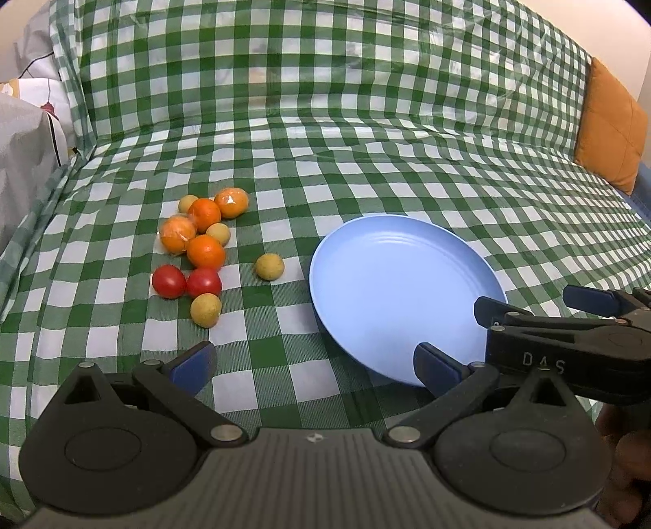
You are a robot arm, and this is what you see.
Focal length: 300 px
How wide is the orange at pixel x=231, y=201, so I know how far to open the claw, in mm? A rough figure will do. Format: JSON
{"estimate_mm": 36}

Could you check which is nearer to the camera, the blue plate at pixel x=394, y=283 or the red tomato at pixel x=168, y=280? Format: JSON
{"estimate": "red tomato"}

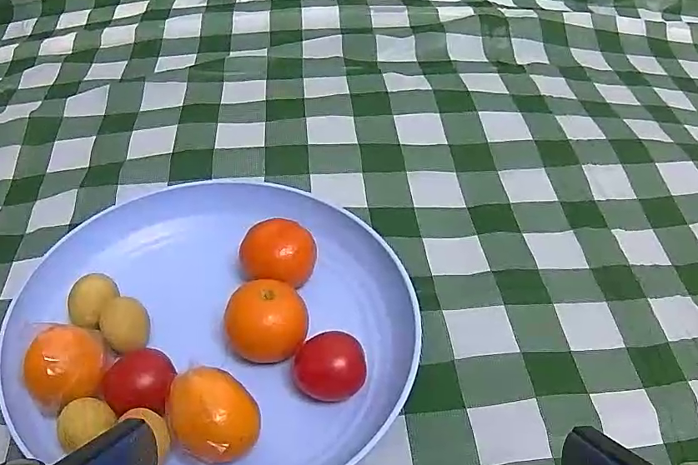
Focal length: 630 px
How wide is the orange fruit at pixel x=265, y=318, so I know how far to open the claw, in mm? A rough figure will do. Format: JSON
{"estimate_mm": 39}

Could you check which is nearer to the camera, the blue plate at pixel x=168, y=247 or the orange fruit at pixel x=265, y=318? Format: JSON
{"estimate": "orange fruit"}

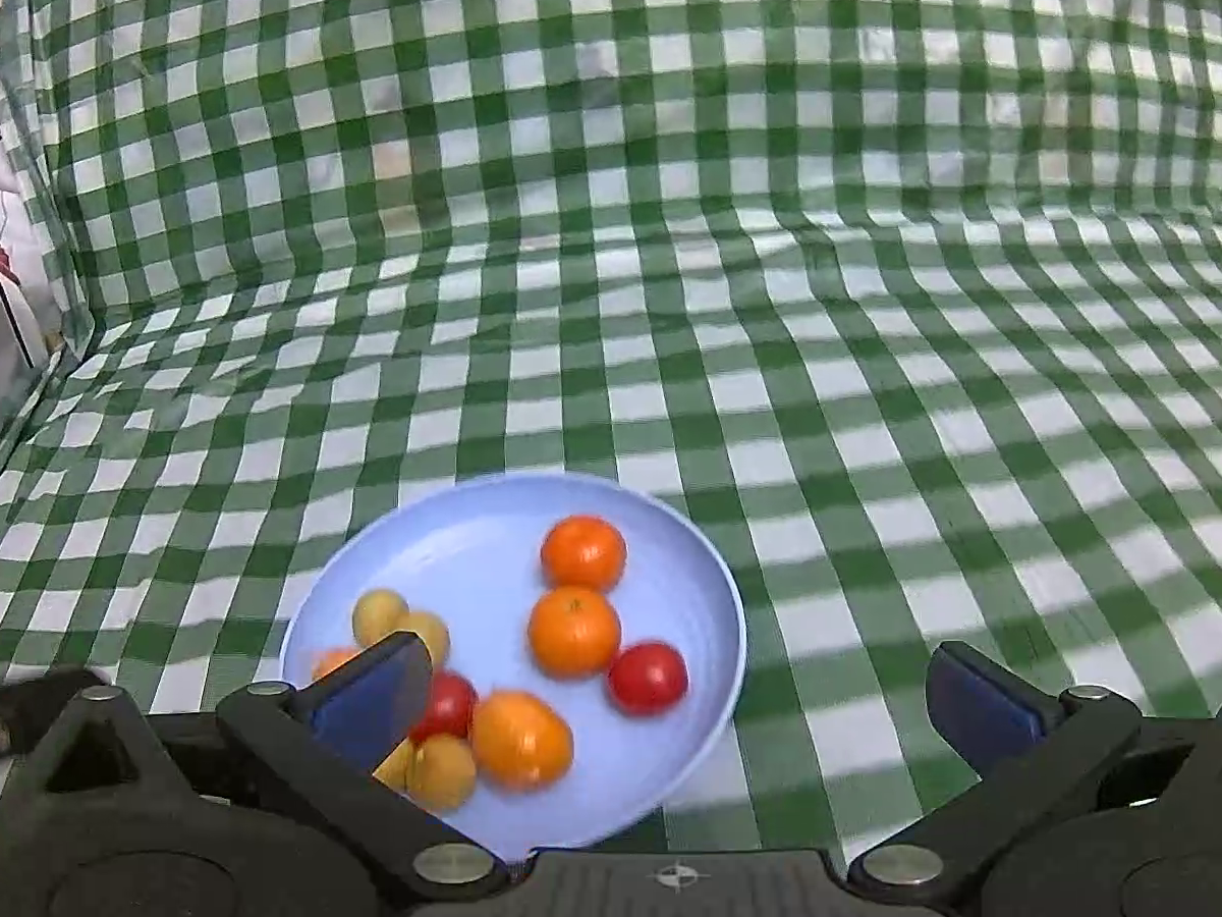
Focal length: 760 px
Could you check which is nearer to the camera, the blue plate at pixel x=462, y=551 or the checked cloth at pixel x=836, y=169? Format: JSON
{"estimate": "blue plate"}

